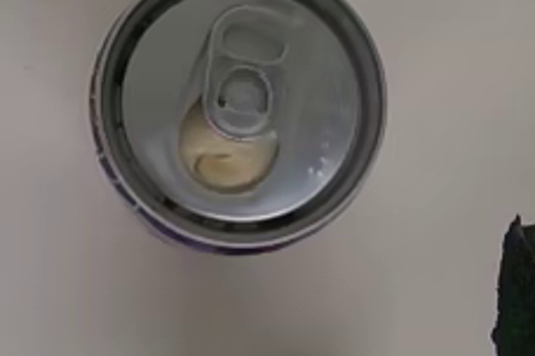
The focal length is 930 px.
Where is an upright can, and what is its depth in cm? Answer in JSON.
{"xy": [308, 129], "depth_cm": 17.3}
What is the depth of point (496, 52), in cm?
33.5
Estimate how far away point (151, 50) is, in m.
0.169
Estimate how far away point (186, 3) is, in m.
0.170
